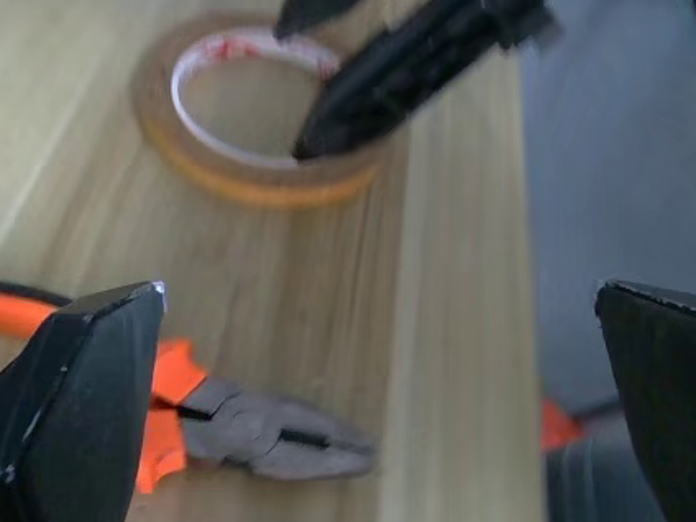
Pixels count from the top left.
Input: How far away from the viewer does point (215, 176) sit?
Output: 23.6cm
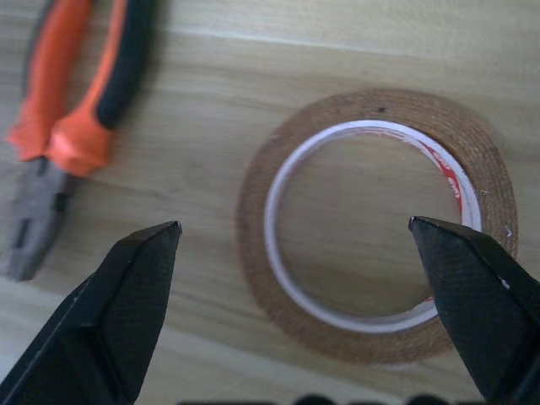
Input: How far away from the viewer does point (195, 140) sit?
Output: 15.2cm
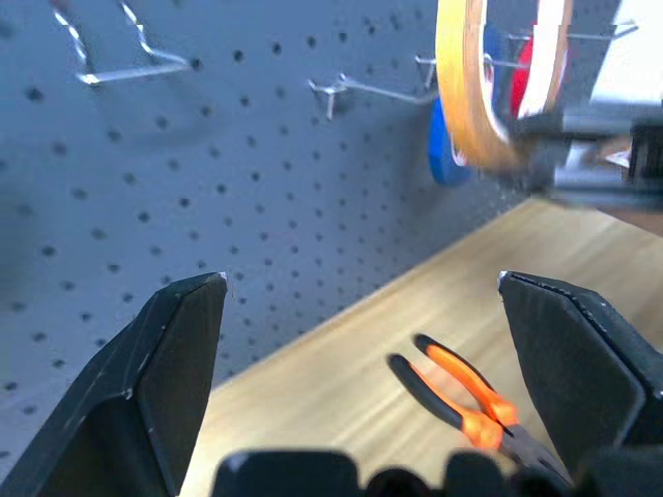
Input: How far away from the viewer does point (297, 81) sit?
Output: 24.9cm
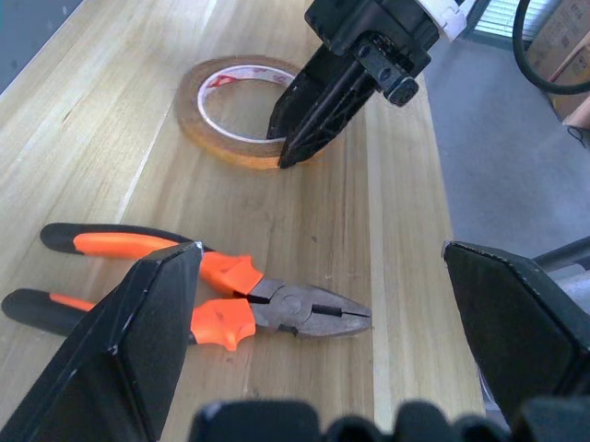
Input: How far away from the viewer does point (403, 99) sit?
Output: 18.8cm
